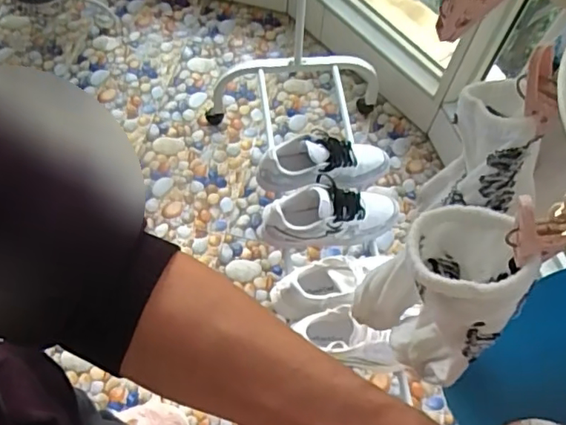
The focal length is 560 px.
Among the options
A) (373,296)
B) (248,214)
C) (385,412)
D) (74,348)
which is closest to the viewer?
(385,412)

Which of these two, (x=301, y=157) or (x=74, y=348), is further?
(x=301, y=157)

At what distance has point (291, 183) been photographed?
1.177m

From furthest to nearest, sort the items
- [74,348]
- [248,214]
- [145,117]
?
[145,117], [248,214], [74,348]

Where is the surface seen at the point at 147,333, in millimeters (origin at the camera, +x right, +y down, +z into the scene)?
(-75, 67, 315)

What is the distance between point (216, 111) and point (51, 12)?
0.561 meters

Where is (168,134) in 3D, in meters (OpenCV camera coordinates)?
(-0.316, -0.215, 1.550)

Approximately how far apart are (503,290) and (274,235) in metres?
0.895

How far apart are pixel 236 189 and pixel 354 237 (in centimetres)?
42.3

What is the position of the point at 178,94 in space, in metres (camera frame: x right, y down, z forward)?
(-0.298, -0.335, 1.607)

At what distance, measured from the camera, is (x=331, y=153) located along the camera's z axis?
1.177 m

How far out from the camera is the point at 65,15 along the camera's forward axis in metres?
1.678

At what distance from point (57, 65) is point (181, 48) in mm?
360

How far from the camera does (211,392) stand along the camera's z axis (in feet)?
1.065

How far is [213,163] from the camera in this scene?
4.999ft

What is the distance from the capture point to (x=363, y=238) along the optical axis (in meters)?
1.173

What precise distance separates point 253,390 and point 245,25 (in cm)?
153.6

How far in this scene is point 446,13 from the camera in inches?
11.13

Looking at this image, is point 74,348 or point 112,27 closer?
point 74,348

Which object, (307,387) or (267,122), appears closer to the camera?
(307,387)

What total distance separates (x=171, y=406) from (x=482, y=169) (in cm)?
103.3

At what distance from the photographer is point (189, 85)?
63.74 inches

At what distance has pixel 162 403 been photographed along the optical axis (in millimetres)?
1181
